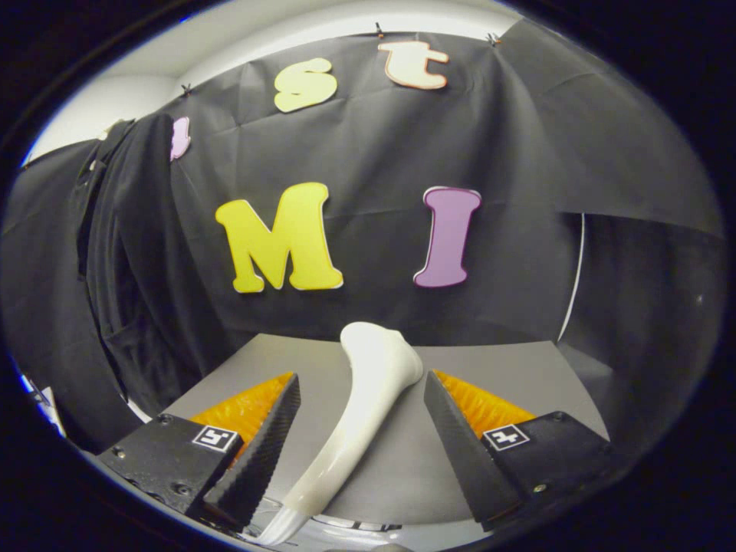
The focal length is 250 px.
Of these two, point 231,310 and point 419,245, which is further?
point 231,310

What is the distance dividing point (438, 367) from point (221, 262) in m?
0.643

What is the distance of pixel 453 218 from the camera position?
0.584 metres

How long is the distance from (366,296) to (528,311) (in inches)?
17.95

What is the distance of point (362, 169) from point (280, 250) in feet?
0.988

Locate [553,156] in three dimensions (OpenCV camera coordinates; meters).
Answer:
(0.439, -0.330, 0.403)

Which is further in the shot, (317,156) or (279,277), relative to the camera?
(279,277)

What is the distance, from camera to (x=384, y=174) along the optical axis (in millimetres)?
549

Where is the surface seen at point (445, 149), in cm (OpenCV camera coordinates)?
(18.9, -35.3, 51.9)

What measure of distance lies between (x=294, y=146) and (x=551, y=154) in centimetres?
64.2

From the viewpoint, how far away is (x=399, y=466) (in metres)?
0.160

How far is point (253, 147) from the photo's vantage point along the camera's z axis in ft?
1.832

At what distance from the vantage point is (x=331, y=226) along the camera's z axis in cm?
58.6

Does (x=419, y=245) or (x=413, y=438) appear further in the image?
(x=419, y=245)

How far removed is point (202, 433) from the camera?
0.057m

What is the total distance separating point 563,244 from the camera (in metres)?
0.485

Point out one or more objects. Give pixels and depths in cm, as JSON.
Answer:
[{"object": "grey tabletop", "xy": [520, 368], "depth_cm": 27.8}]

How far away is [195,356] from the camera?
28.3cm
